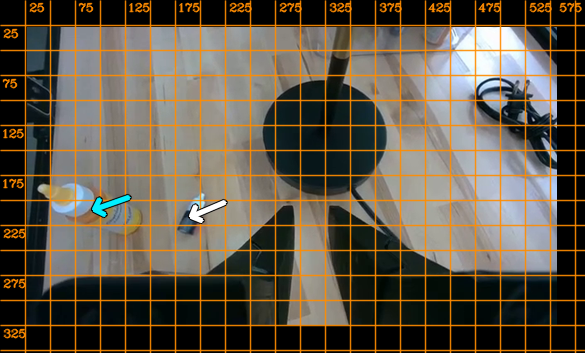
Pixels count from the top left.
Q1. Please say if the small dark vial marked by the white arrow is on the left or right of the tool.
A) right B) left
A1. B)

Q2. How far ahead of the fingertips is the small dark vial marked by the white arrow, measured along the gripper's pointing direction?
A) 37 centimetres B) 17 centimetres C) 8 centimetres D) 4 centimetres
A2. B)

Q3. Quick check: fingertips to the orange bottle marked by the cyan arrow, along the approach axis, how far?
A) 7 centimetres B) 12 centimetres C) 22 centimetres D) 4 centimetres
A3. B)

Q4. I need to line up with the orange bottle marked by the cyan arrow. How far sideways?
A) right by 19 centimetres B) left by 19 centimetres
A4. B)

